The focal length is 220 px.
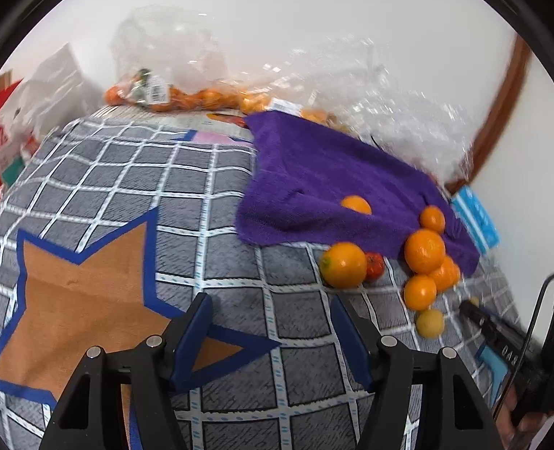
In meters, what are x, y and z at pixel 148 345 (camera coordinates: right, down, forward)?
(-0.046, 0.043, 0.061)

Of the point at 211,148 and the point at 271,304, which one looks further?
the point at 211,148

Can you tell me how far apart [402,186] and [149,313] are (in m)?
0.40

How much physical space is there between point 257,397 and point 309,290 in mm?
78

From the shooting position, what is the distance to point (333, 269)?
0.14 meters

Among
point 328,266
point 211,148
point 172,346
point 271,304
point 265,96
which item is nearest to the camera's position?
point 172,346

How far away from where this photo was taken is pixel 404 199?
300mm

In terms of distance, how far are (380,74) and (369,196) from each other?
333 millimetres

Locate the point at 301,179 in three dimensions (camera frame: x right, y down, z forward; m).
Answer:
(0.026, -0.048, 0.232)

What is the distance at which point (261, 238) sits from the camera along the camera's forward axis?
15.2cm

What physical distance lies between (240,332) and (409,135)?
0.42 metres

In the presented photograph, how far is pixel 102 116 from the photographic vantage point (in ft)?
0.74

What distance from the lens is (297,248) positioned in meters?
0.17

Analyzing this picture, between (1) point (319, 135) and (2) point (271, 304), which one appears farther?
(1) point (319, 135)

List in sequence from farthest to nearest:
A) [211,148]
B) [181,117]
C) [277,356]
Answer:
[181,117] → [211,148] → [277,356]

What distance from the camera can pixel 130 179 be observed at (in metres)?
0.16

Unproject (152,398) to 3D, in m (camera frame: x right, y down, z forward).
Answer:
(-0.034, 0.047, 0.040)

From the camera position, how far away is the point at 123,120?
0.22m

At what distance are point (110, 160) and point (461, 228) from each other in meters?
0.48

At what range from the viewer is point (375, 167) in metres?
0.34

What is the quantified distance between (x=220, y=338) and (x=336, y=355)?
68 mm

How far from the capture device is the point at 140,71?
216 mm

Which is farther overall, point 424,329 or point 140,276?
point 424,329
